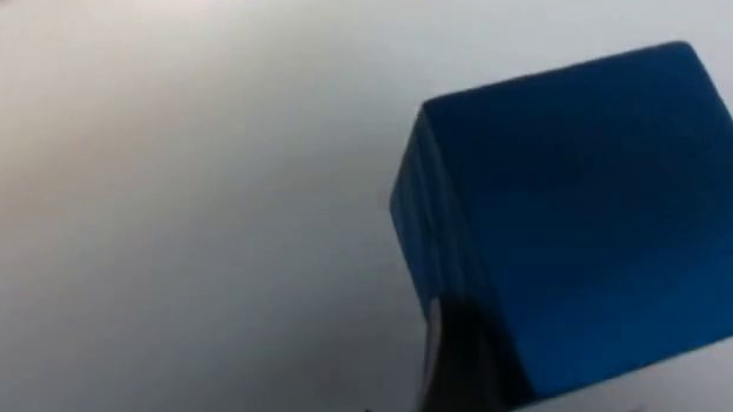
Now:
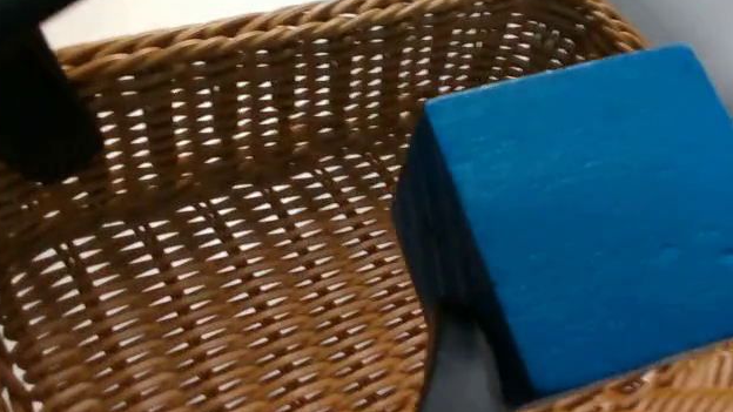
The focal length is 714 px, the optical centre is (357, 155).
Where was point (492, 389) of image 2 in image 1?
on the gripper
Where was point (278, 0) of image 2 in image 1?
out of view
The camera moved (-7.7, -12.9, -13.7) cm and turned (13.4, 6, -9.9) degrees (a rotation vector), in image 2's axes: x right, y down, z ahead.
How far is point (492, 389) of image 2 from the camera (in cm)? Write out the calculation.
Same point in image 1: it moves with the camera, so can't triangulate
Depth ≈ 9.0 cm
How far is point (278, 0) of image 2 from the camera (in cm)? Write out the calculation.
Same point in image 1: out of view, so can't triangulate
Depth ≈ 55.3 cm
